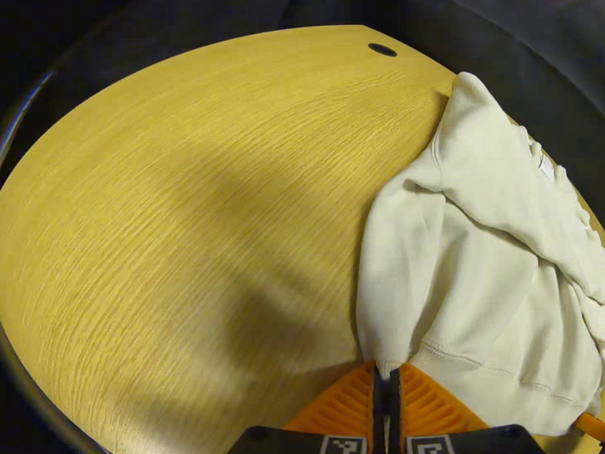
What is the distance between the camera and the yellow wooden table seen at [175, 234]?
131 mm
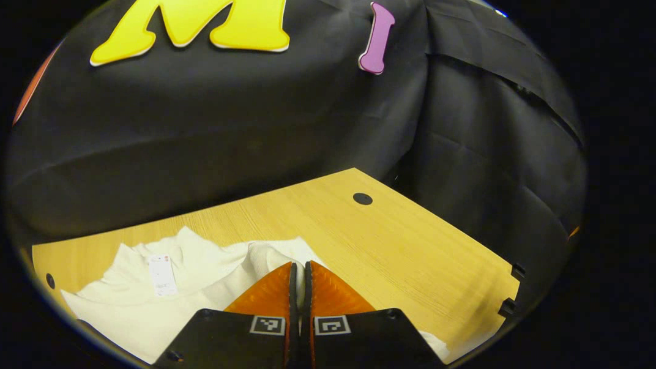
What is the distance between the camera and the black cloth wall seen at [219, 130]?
284 mm
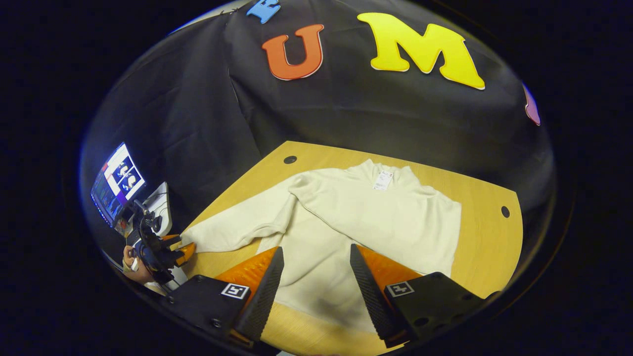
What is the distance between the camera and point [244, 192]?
524 mm
